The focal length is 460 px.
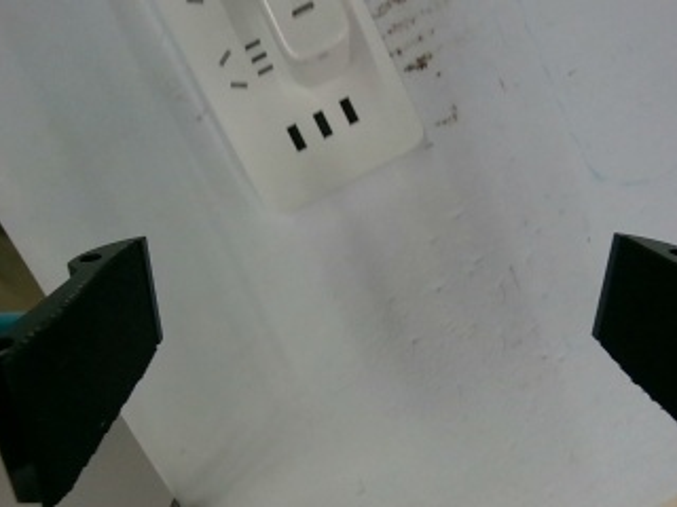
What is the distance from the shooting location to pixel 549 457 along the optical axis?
0.284m

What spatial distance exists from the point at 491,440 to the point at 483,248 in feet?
0.387

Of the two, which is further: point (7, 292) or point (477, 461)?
point (7, 292)

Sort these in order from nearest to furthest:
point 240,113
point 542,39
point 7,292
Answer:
point 240,113 → point 542,39 → point 7,292

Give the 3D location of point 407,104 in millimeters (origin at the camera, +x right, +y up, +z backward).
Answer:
(33, 71, -220)

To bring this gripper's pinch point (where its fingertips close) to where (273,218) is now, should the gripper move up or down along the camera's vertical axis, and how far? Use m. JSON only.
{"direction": "up", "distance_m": 0.025}

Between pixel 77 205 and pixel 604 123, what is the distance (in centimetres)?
29.2

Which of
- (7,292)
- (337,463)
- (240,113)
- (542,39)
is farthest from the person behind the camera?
(7,292)

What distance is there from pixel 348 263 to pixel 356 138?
7.1 centimetres

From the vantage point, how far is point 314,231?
253 mm

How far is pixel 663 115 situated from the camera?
0.851ft

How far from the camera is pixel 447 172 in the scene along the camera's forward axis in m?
0.254

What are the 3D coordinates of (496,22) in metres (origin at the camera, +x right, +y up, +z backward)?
(0.084, 0.124, -0.246)

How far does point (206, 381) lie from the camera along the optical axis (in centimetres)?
26.0

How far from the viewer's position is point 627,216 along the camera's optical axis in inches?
10.47

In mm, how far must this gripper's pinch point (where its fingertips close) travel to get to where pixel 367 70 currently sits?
139

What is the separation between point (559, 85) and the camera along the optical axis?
0.253m

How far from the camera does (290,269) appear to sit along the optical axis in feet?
0.838

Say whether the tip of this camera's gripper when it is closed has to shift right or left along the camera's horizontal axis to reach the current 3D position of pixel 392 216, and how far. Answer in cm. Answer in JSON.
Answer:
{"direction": "right", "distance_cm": 2.3}

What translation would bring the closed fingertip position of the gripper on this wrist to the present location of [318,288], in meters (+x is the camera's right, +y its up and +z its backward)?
(-0.018, -0.013, -0.145)

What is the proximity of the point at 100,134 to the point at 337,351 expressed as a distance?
0.174 m

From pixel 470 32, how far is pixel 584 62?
66 mm

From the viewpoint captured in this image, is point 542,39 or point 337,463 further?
point 337,463

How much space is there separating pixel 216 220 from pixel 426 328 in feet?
0.435

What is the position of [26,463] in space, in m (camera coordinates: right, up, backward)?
(-0.042, -0.028, -0.060)

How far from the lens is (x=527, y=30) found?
0.248 meters

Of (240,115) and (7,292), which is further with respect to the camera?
(7,292)
